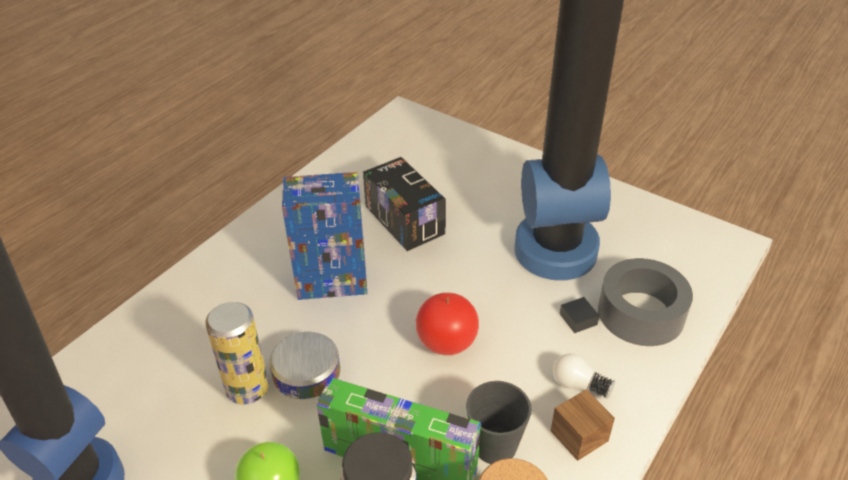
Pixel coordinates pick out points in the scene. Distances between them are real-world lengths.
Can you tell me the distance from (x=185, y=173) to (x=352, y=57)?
2.634 ft

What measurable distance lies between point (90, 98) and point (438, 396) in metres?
2.12

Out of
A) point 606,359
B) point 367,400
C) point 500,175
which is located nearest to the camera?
point 367,400

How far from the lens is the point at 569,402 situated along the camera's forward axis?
898 millimetres

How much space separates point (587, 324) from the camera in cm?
103.5

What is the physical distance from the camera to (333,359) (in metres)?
0.96

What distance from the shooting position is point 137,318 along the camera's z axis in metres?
1.06

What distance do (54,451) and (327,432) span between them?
0.28 meters

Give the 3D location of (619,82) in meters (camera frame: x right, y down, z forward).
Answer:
(0.663, -0.534, 2.671)

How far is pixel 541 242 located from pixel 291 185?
0.36 meters

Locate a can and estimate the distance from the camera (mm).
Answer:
[237, 352], 888 mm

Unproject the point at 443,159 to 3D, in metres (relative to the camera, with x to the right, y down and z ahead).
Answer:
(0.033, -0.135, 1.316)

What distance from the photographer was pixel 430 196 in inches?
44.69

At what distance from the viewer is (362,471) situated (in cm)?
76.4

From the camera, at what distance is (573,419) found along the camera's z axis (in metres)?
0.88

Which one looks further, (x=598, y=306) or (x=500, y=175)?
(x=500, y=175)

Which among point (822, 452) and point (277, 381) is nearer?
point (277, 381)

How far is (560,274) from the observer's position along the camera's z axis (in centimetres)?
109.3
